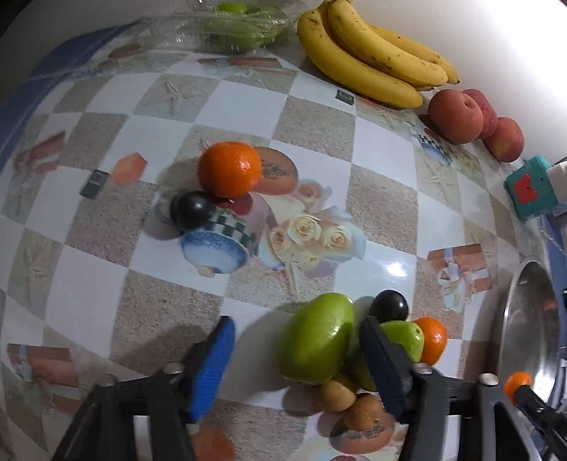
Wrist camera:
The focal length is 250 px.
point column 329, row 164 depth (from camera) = 18.6 cm
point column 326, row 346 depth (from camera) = 10.5 cm
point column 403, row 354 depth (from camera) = 7.5 cm
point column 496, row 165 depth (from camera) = 27.3 cm
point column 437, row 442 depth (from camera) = 3.3 cm
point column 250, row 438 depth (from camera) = 10.8 cm
